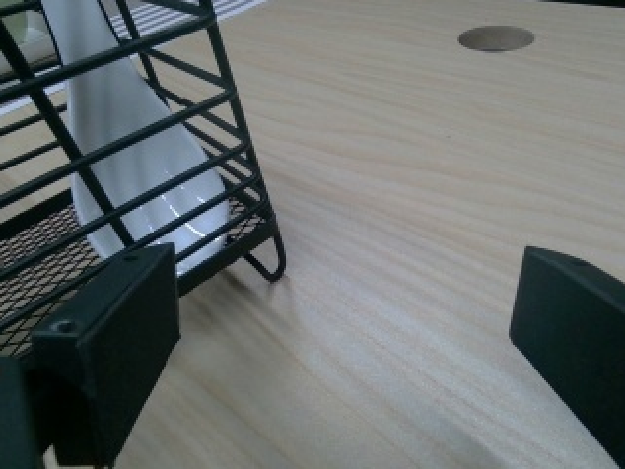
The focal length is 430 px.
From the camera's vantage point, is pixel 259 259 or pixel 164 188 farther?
pixel 259 259

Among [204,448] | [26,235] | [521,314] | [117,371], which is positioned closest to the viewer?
[117,371]

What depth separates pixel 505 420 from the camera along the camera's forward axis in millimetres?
118

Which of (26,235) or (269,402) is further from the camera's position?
(26,235)

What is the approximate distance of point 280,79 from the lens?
298 millimetres

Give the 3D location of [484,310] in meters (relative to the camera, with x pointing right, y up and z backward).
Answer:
(0.057, -0.025, -0.143)

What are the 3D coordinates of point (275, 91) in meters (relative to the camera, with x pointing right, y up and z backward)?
(-0.025, 0.095, -0.285)

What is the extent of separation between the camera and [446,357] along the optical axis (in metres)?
0.133

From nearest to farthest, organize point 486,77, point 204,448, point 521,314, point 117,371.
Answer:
point 117,371
point 521,314
point 204,448
point 486,77

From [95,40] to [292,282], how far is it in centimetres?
10.0

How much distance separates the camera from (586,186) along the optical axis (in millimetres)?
180

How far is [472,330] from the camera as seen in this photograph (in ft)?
0.454

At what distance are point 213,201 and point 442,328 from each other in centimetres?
8.3

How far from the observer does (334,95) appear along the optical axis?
269 millimetres

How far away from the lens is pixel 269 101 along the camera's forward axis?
0.275 meters

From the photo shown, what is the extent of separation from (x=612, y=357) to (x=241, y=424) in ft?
0.315

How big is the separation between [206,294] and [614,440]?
0.130 meters

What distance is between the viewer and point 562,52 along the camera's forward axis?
0.896 feet

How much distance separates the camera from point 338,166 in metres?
0.212

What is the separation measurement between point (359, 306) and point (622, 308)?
0.296 ft

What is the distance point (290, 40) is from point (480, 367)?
1.006ft

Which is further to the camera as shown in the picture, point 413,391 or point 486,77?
point 486,77

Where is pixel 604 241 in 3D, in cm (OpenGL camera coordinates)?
(10.6, -0.3, -15.8)
